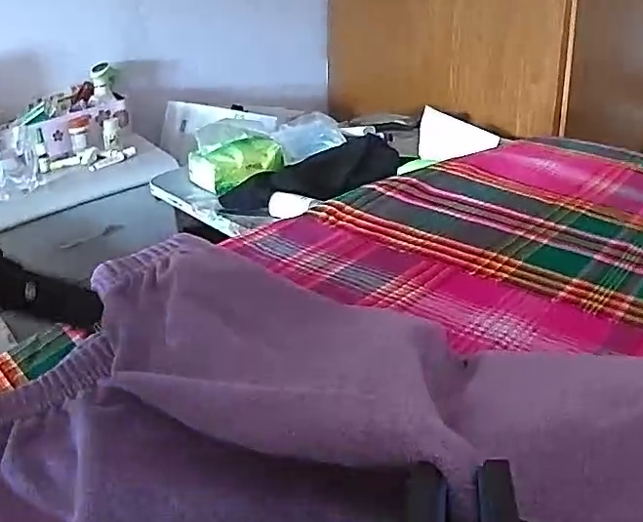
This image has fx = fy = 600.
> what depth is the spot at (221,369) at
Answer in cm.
roughly 25.0 centimeters
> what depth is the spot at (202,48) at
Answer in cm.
roughly 151.1 centimeters
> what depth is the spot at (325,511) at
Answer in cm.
roughly 19.3 centimeters
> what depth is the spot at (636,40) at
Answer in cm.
roughly 114.6 centimeters
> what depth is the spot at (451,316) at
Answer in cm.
roughly 33.1 centimeters
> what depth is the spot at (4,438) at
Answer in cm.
roughly 25.0 centimeters
